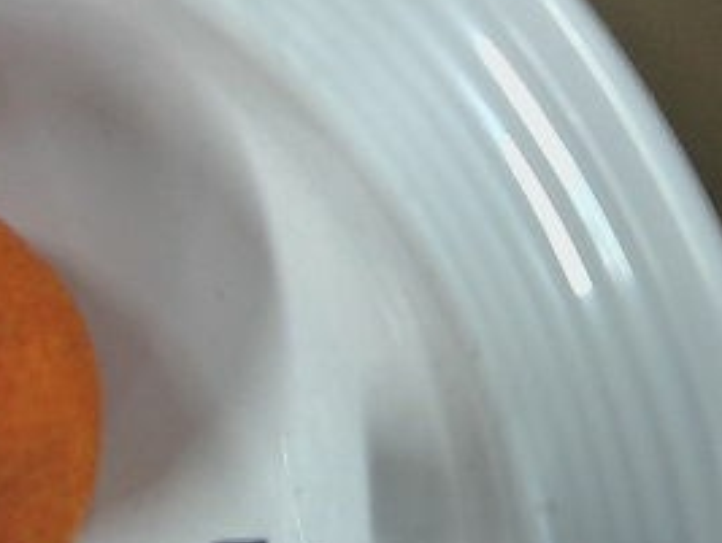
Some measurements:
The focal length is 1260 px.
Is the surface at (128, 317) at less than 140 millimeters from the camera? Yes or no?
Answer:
no
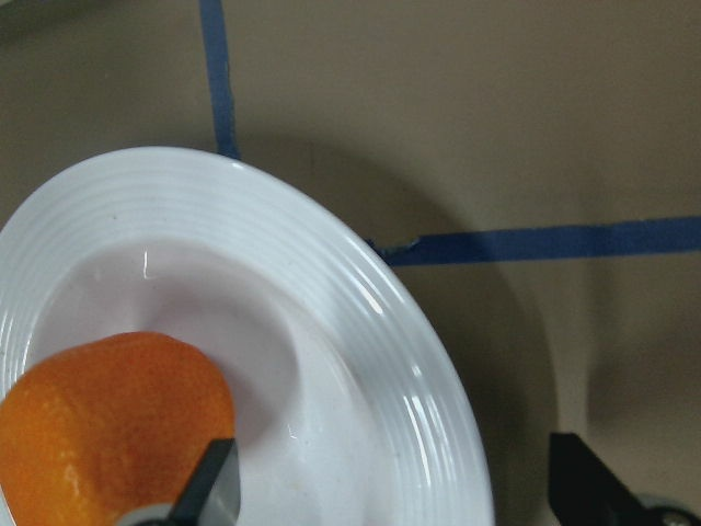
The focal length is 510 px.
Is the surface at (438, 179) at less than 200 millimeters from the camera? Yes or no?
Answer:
yes
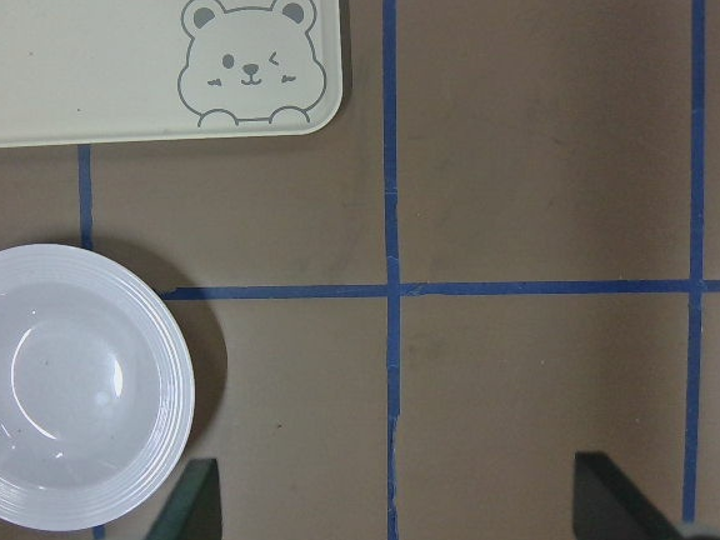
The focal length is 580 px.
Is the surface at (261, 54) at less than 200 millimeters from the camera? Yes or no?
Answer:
no
